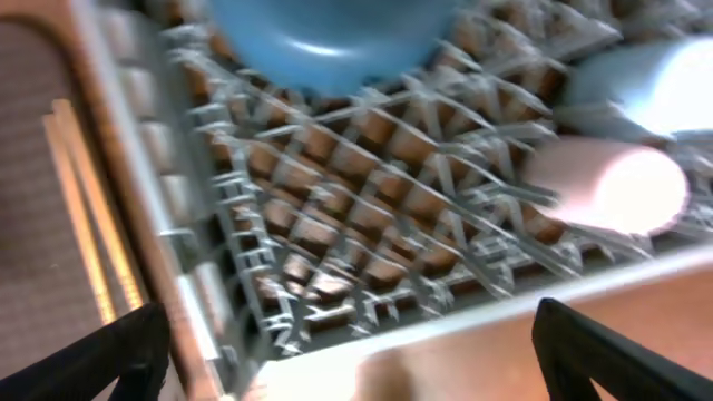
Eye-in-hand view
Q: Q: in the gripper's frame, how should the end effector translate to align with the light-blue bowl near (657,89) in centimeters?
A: Right: 19.4 cm; up: 4.0 cm.
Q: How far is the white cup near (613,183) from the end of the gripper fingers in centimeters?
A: 22.6 cm.
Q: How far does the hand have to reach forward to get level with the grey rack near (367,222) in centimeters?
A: 23.1 cm.
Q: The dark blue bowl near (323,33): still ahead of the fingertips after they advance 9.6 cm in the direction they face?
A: Yes.
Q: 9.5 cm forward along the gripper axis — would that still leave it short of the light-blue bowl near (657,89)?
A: Yes.
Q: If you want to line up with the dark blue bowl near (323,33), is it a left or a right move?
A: Left.
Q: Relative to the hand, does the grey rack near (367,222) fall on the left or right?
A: Right.
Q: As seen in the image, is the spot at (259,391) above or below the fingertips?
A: Below.
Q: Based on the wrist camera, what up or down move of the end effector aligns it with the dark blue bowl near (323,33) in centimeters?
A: Up: 7.2 cm.
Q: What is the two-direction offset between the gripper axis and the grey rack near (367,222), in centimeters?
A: Right: 1.2 cm; down: 9.1 cm.
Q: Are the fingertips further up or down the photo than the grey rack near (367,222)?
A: Down.
